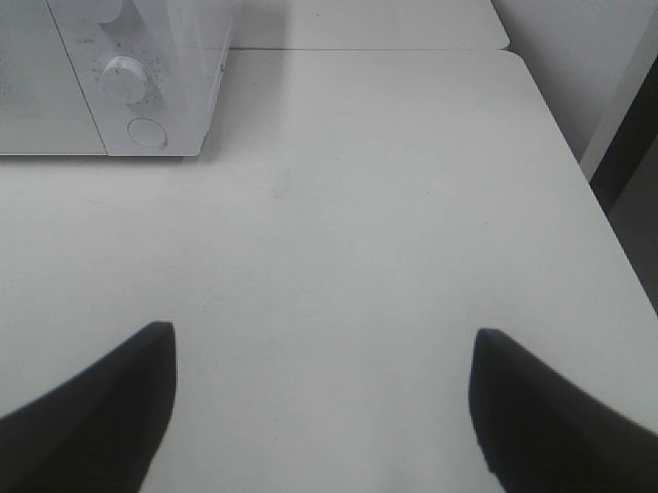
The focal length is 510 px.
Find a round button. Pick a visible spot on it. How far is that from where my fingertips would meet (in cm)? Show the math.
Where the fingertips would meet: pixel (329, 360), depth ≈ 12.0 cm
Round button: pixel (126, 81), depth ≈ 44.1 cm
Ahead = object depth - fingertip depth = 44.1 - 12.0 = 32.1 cm
Right of the fingertips ≈ -17.2 cm
Down from the fingertips ≈ -15.6 cm
Total distance = √(ahead² + right² + down²) = √(32.1² + (-17.2)² + (-15.6)²) = 39.6 cm
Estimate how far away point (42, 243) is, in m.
0.464
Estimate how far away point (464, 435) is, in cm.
35.0
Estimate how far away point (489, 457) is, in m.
0.111
